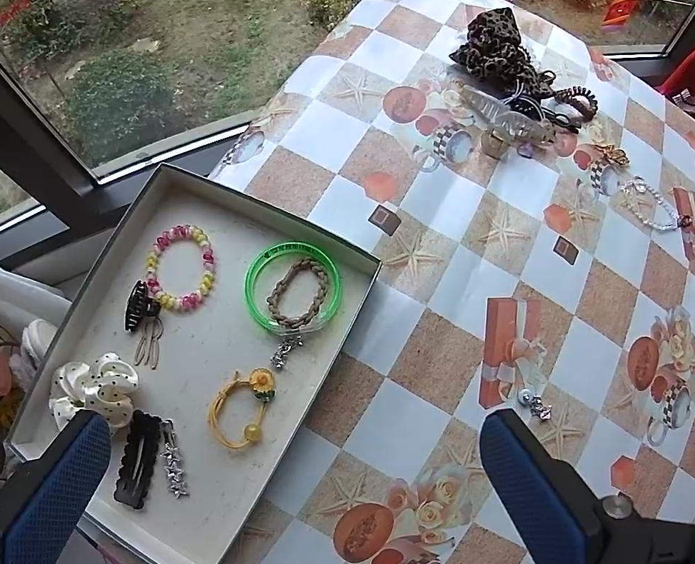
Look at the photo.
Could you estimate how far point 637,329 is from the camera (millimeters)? 364 millimeters
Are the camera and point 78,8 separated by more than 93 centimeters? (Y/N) N
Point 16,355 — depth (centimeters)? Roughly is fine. 66 centimeters
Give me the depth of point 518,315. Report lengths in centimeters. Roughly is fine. 36 centimeters
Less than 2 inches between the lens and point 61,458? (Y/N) N
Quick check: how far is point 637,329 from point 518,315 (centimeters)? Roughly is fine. 14 centimeters
